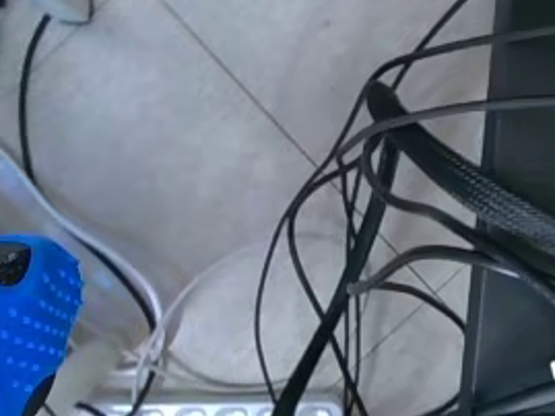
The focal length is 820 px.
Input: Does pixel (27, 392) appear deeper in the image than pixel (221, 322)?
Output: No.
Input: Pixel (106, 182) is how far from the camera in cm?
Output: 87.5 centimeters.
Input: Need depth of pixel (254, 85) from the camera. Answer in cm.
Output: 85.8 centimeters.
